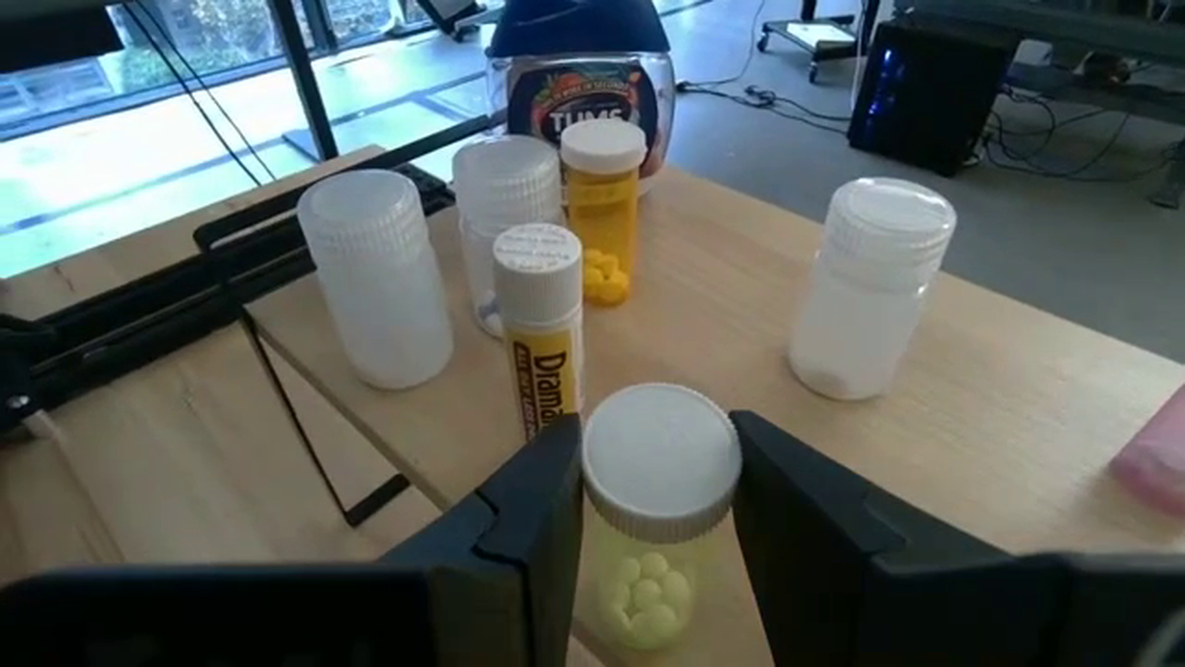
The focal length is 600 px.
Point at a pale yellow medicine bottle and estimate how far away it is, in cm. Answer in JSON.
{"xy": [660, 451], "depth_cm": 9.5}
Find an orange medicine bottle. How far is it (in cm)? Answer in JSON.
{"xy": [602, 145], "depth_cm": 18.4}
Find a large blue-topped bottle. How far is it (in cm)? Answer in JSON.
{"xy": [578, 52], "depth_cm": 22.2}
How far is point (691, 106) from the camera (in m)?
2.88
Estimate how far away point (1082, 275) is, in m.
1.92
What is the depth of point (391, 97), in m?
2.97
